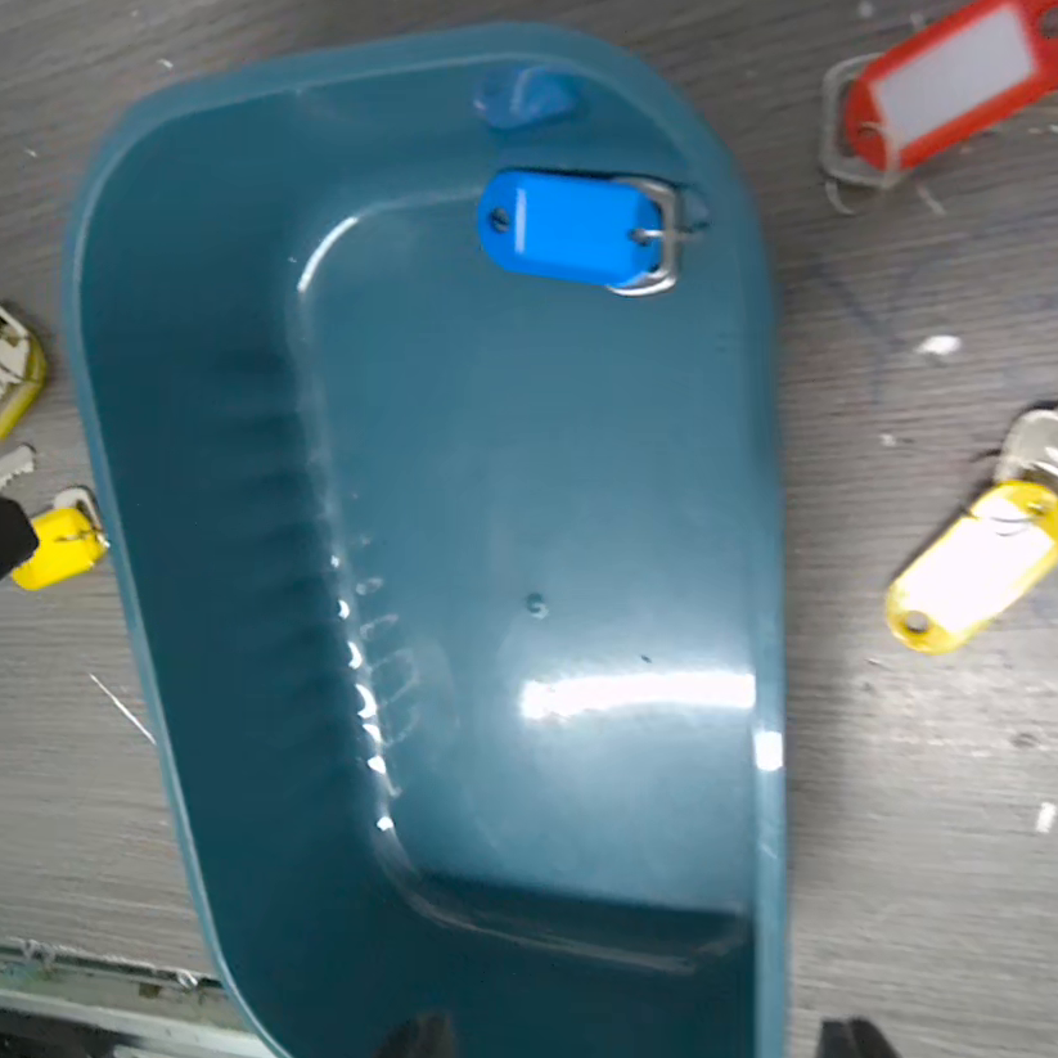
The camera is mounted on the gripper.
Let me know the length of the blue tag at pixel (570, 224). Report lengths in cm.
5.1 centimetres
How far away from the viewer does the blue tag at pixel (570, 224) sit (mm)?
204 millimetres
